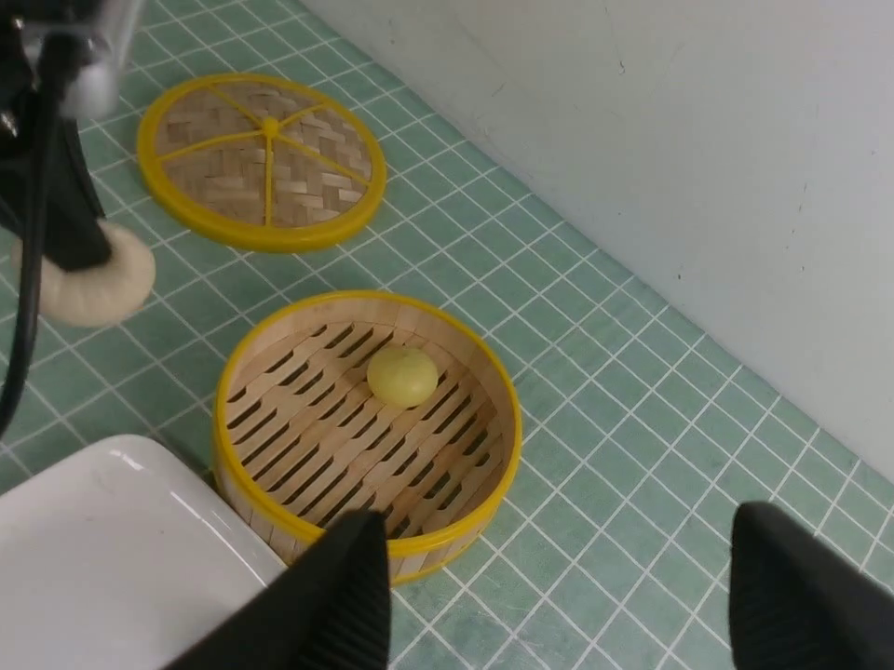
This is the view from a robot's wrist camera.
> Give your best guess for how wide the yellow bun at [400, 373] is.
5.4 cm
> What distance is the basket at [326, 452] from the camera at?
62.8 cm
